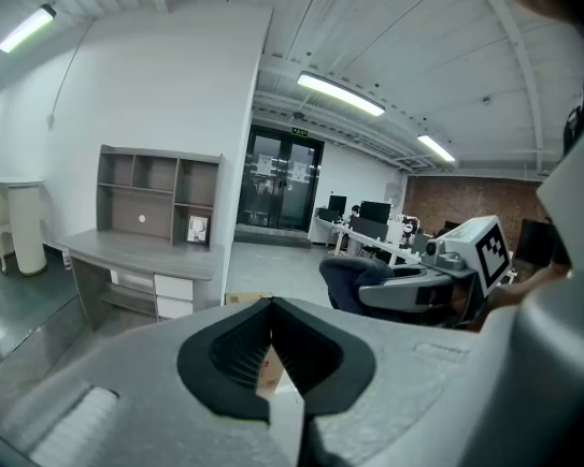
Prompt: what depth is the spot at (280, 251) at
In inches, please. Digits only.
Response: 132.8

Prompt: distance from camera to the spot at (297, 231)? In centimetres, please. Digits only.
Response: 409.9

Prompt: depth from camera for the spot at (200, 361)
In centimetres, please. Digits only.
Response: 4.5

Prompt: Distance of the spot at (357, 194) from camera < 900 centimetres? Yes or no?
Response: Yes.

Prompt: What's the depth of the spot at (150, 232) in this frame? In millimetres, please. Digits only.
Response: 916

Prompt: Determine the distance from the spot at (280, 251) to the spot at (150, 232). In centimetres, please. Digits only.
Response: 260.1

